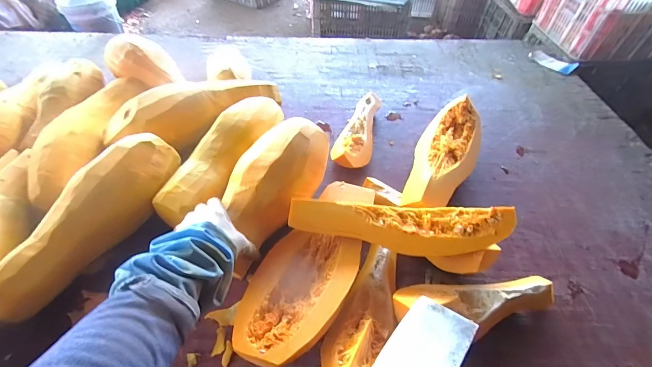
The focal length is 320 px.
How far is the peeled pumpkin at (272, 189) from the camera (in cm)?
58.2
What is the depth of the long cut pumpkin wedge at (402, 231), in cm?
53.1
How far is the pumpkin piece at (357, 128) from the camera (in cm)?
79.0
